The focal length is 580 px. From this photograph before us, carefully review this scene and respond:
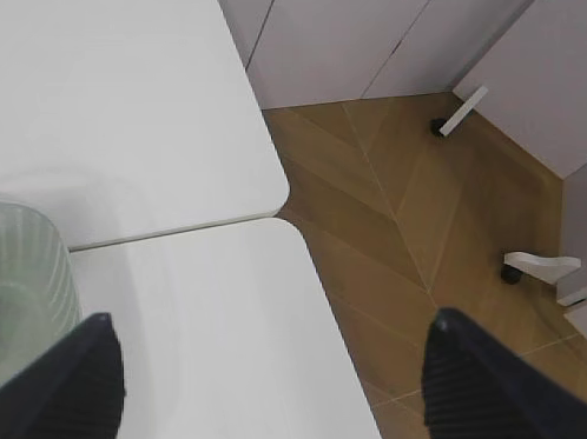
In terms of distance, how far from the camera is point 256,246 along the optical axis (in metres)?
0.509

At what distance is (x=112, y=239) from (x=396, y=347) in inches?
36.80

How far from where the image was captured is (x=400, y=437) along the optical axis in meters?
1.195

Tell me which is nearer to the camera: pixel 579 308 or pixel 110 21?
pixel 110 21

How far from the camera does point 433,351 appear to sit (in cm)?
11.6

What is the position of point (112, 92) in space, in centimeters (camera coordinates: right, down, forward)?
(-16.9, -11.9, 53.4)

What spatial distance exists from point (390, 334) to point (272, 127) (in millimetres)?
576

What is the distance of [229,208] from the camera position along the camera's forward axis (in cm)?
51.9

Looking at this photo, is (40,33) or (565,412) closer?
(565,412)

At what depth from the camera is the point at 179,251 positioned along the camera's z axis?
1.585ft

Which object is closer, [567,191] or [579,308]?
[579,308]

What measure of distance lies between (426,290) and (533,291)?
1.023 ft

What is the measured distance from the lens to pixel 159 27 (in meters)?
0.589

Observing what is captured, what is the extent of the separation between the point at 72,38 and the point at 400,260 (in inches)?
39.44

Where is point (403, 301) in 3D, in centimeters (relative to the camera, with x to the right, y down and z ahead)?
(25.3, 18.9, 134.4)

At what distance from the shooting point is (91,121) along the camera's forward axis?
0.513 m

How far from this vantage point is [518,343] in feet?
4.586
